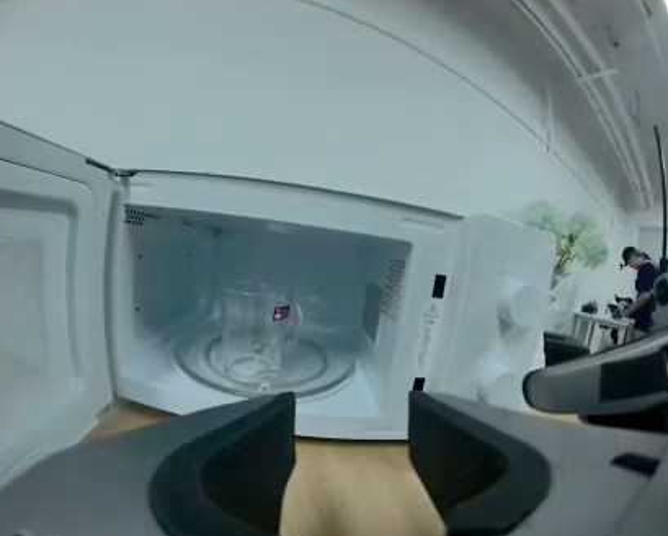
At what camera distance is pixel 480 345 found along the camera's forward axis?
0.193 meters

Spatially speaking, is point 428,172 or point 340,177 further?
point 428,172

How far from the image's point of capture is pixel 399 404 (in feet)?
0.747

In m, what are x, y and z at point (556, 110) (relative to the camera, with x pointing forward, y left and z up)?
(1.581, -2.071, 1.526)

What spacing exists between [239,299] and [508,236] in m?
0.267

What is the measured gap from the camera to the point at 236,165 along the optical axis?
2.862 feet

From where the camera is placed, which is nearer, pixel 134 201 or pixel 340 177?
pixel 134 201

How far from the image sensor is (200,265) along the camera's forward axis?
16.62 inches

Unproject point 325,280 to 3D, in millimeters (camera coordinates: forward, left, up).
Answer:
(480, 16, -24)

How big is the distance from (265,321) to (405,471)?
217mm

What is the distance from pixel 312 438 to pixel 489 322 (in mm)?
224

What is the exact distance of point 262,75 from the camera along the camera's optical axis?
2.815ft

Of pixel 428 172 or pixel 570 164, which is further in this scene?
pixel 570 164

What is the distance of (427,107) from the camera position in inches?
44.25

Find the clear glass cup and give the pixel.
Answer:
[258,329]

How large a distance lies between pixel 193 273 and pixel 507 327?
18.32 inches

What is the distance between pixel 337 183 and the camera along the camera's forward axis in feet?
3.326

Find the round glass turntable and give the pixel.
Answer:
(319,375)

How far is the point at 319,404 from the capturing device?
0.248 metres
